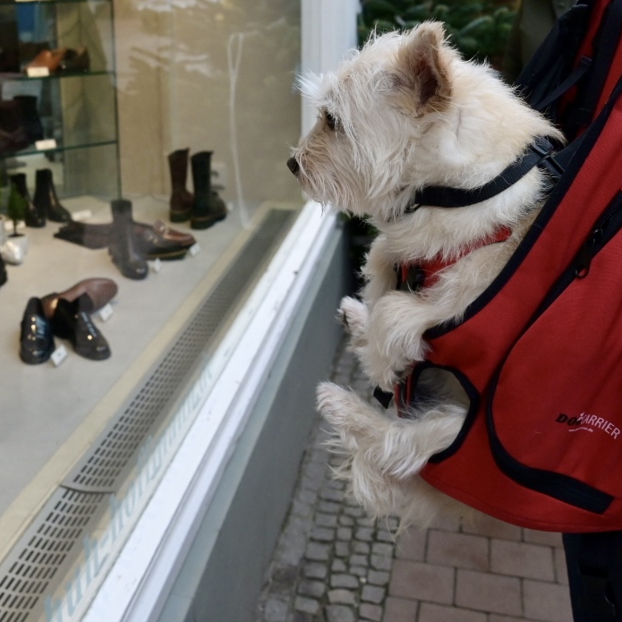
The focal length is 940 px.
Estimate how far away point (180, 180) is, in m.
4.99
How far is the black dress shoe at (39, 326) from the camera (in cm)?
338.5
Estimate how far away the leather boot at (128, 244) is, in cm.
434.4
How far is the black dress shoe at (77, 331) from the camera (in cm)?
346.7
